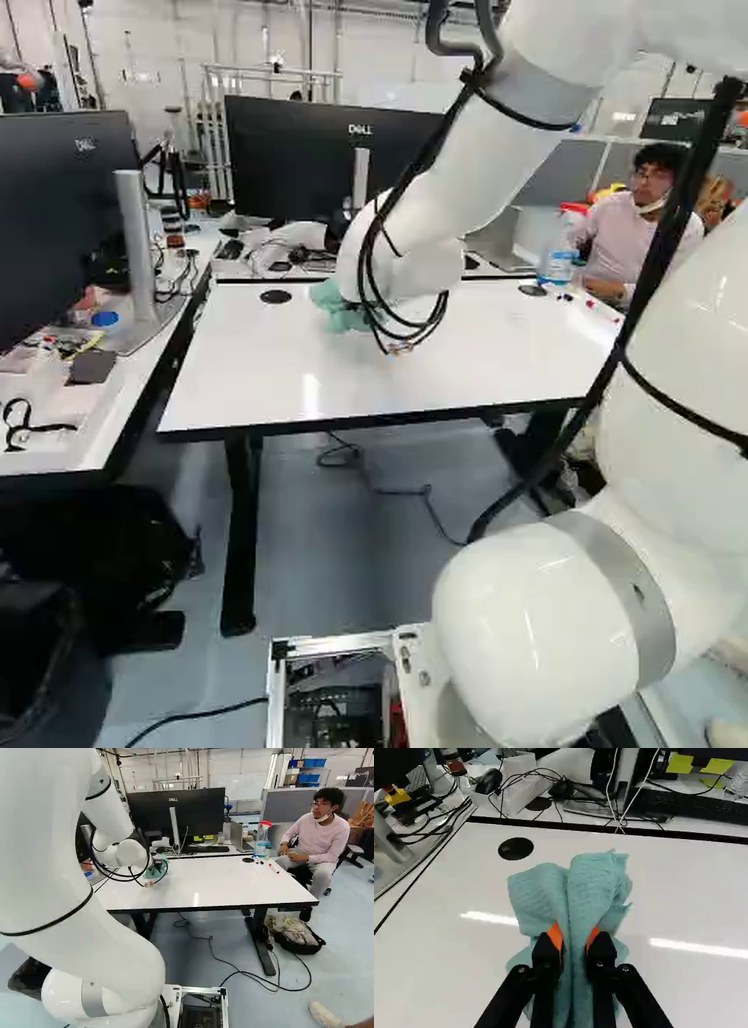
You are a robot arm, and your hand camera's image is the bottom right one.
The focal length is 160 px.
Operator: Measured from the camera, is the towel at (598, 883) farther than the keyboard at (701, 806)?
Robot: no
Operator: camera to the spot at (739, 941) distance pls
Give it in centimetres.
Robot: 25.2
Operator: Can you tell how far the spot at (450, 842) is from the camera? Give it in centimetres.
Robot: 45.0
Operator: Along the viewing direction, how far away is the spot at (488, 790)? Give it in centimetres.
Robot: 52.5
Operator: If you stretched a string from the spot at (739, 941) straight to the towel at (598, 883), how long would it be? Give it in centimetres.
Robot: 30.8
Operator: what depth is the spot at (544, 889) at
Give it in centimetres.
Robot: 18.9
